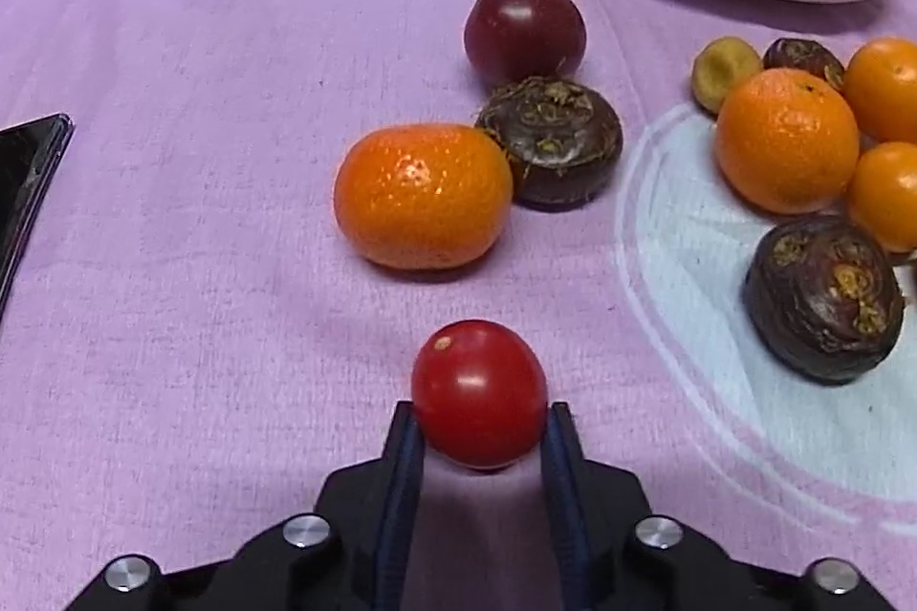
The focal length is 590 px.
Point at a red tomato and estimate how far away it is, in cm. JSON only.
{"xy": [480, 388], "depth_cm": 10.7}
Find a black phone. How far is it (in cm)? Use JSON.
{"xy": [12, 172], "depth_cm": 16.6}
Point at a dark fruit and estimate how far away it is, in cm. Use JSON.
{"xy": [820, 289], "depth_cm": 12.4}
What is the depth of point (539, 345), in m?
0.139
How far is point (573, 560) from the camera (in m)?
0.079
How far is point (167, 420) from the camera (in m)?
0.126
